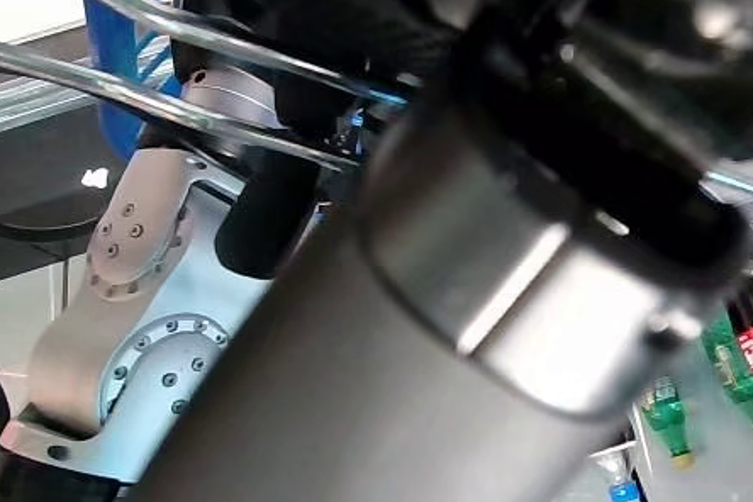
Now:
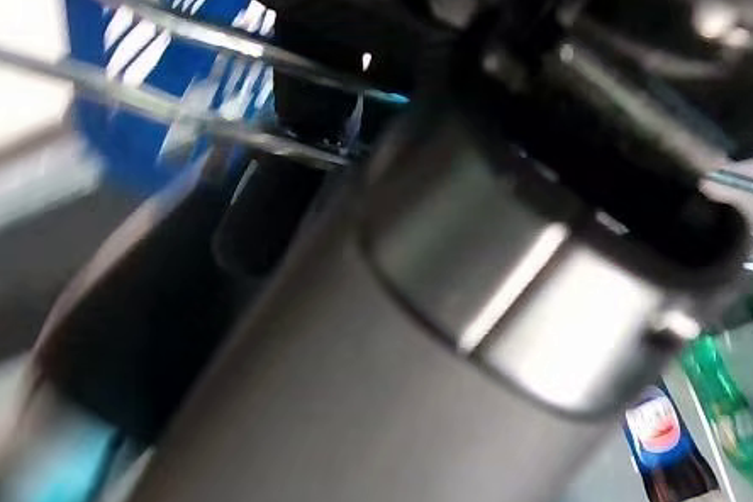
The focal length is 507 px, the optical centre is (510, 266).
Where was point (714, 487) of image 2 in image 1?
[631, 439]
